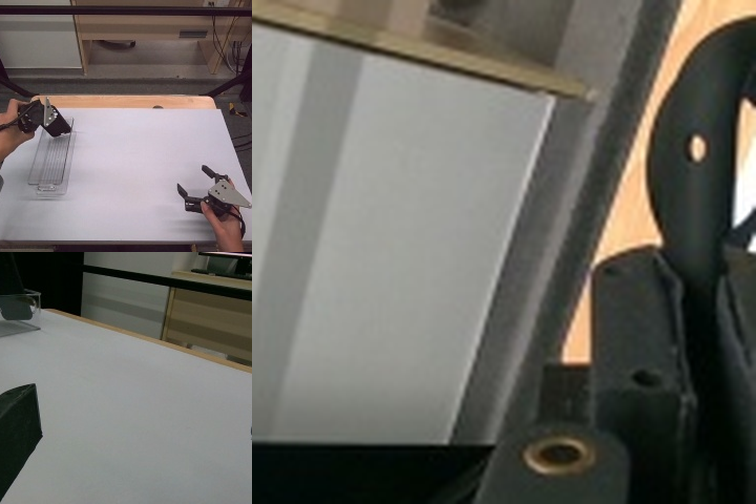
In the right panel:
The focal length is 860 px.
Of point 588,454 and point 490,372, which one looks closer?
point 588,454

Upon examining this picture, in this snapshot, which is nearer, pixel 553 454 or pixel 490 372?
pixel 553 454

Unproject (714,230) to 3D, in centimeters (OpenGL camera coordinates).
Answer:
(2.4, 0.2, -9.4)

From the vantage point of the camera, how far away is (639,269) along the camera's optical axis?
0.344 feet

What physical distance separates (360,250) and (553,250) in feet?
1.142

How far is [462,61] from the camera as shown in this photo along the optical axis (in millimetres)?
1376

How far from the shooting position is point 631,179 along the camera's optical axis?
423mm

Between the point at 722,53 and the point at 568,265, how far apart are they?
4.742ft

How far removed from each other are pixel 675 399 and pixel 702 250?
0.077ft

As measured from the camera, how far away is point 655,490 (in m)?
0.079

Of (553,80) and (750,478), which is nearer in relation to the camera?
(750,478)

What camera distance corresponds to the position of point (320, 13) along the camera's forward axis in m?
1.279

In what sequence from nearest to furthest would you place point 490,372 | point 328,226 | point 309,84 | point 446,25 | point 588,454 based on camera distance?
point 588,454 < point 309,84 < point 328,226 < point 490,372 < point 446,25

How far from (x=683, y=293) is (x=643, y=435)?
0.023 meters

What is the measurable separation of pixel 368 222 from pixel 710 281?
4.347 feet

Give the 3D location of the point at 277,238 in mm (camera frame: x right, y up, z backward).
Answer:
(-338, 20, -1344)

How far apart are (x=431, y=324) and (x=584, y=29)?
1.969 feet

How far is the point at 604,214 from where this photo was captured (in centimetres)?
146.1

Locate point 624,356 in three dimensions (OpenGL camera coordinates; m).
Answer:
(0.012, -0.010, -0.083)

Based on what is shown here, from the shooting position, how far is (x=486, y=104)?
1410 mm

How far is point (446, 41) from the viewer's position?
144.7 cm

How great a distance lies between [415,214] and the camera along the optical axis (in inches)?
56.26

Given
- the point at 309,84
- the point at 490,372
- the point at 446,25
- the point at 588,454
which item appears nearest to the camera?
the point at 588,454
